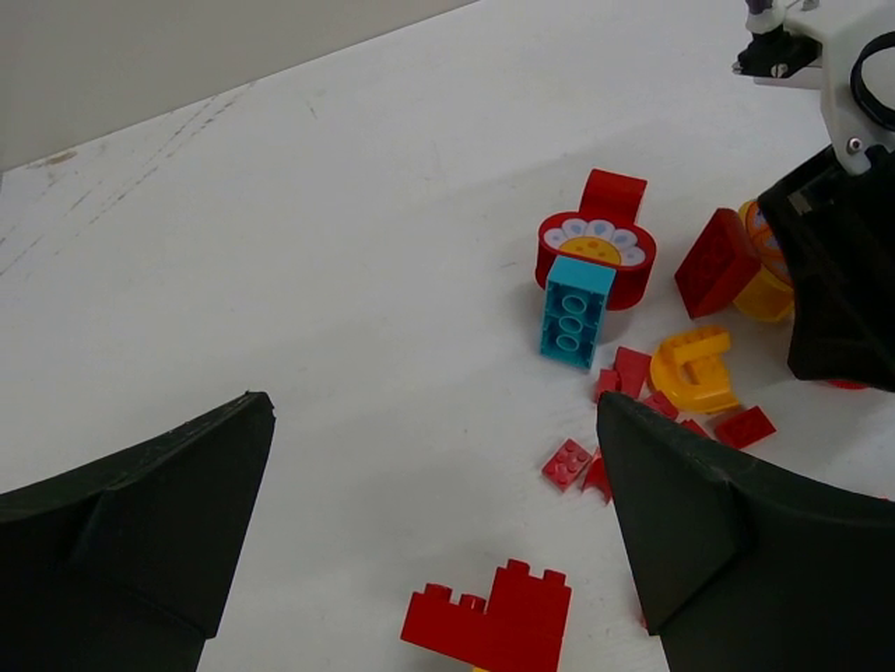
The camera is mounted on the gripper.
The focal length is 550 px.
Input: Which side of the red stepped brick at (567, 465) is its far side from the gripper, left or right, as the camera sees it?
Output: Right.
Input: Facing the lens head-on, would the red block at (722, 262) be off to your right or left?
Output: Left.
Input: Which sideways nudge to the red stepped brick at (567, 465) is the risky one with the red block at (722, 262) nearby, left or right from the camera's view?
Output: Right.
